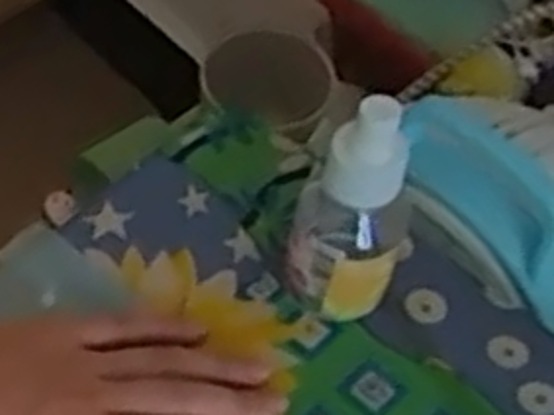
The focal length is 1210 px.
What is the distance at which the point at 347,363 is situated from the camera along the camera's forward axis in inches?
21.55

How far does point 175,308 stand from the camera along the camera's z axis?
55.0 centimetres

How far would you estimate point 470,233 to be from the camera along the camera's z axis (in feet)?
2.005

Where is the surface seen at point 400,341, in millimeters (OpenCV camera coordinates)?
(55, 61, 566)

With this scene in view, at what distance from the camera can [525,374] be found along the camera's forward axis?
553 mm

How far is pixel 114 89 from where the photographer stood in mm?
1516

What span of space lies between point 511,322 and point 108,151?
1.079 ft

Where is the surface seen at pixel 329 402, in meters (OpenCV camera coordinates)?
(0.023, 0.085, 0.534)

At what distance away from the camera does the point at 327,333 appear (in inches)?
21.90

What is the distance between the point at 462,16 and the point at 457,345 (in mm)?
418

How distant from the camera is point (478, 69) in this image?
83.5 centimetres

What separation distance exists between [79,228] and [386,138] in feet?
0.543

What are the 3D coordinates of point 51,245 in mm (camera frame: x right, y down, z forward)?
(-105, 17, 565)

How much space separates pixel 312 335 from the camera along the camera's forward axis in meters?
0.556

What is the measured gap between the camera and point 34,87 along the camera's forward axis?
1.566m
